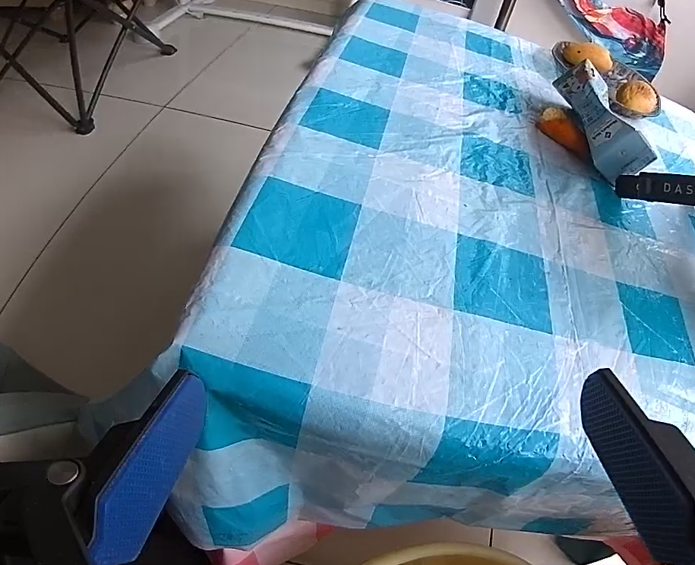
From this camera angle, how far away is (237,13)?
1323 millimetres

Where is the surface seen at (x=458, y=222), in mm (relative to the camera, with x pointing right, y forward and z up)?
(63, 261, 34)

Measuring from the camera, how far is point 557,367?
207 mm

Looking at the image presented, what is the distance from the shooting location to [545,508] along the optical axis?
0.230 meters

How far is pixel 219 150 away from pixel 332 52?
621mm

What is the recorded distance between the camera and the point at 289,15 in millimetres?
1371

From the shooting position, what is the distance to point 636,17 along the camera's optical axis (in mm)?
977

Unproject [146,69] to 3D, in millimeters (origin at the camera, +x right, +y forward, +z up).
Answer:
(-547, 1074, 548)

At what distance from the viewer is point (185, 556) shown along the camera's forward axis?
28.2cm

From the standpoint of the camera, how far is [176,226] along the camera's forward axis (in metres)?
0.784

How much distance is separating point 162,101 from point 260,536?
3.312ft

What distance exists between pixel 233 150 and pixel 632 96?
0.759 metres

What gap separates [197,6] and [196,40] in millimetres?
236

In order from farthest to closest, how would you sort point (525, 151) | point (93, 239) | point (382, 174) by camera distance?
point (93, 239) → point (525, 151) → point (382, 174)

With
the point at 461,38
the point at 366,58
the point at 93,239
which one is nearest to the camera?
the point at 366,58

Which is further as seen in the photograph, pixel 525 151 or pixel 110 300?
pixel 110 300

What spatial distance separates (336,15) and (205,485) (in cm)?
154.0

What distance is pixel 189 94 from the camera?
103.2 cm

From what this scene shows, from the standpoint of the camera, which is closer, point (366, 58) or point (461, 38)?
point (366, 58)

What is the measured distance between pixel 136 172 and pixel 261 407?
31.81 inches

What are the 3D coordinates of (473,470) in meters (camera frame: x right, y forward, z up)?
(0.053, 0.188, -0.083)

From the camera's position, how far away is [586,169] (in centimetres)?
33.1

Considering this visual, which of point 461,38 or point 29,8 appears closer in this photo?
point 461,38
